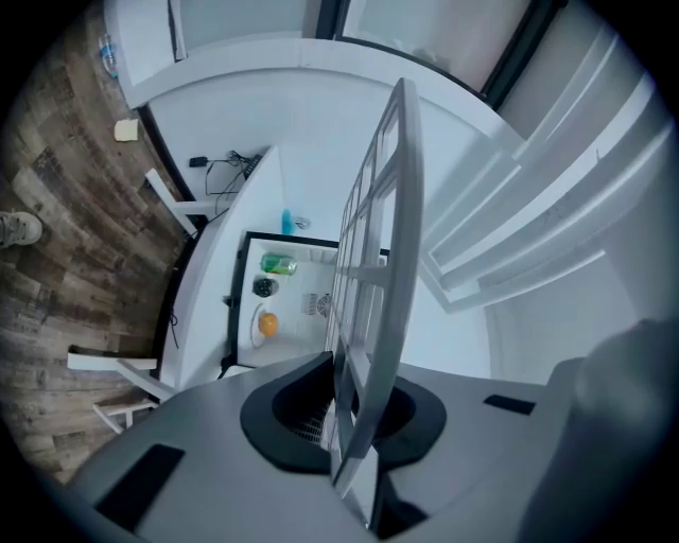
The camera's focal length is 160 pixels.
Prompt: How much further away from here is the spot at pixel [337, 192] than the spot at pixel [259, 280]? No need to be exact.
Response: The range offset of the spot at pixel [337, 192] beyond the spot at pixel [259, 280] is 31 cm.

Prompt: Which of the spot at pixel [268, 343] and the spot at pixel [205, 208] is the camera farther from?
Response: From the camera's viewpoint, the farther of the spot at pixel [268, 343] and the spot at pixel [205, 208] is the spot at pixel [205, 208].

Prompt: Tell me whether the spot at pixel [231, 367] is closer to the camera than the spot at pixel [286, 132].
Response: Yep

